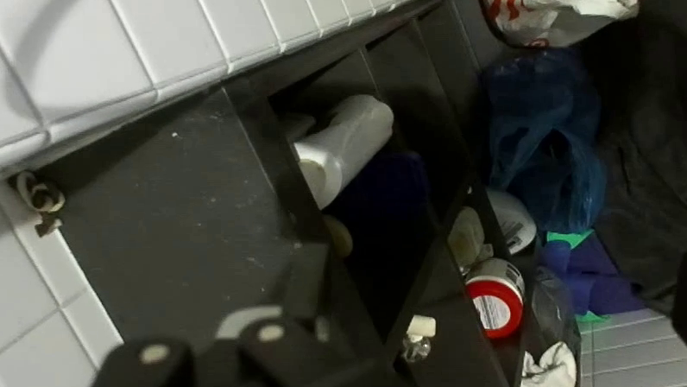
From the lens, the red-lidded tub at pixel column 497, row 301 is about 0.969 m away.
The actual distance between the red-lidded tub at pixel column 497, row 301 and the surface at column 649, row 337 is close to 0.520 m.
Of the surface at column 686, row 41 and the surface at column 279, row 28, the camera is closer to the surface at column 279, row 28.
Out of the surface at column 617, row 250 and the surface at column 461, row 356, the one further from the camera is the surface at column 617, row 250.
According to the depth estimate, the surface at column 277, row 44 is 0.475 m from the camera.
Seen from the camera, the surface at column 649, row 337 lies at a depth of 1.278 m.
